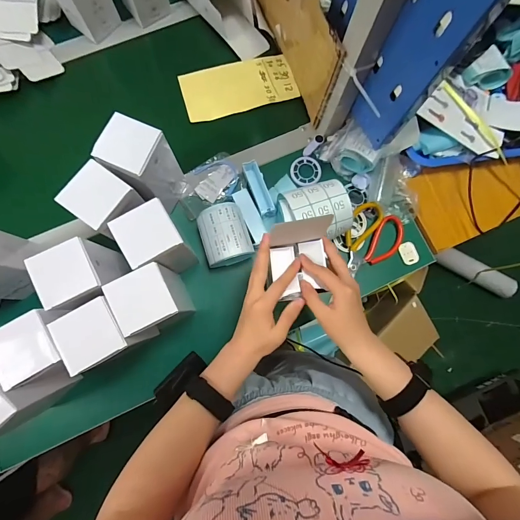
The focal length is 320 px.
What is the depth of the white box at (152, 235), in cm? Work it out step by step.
Opposite edges: (141, 205), (180, 272)
True size ≈ 12.0 cm
Size in pixels = √((180 - 141)² + (272 - 205)²) = 78 px
Distance from the camera = focal length · true size / size in pixels = 320 · 12.0 / 78 = 49.2 cm
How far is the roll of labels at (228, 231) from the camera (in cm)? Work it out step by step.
Opposite edges: (214, 204), (234, 264)
True size ≈ 10.6 cm
Size in pixels = √((234 - 214)² + (264 - 204)²) = 63 px
Distance from the camera = focal length · true size / size in pixels = 320 · 10.6 / 63 = 53.8 cm
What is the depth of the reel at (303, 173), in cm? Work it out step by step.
Opposite edges: (289, 171), (322, 171)
True size ≈ 6.1 cm
Size in pixels = 322 - 289 = 33 px
Distance from the camera = focal length · true size / size in pixels = 320 · 6.1 / 33 = 59.2 cm
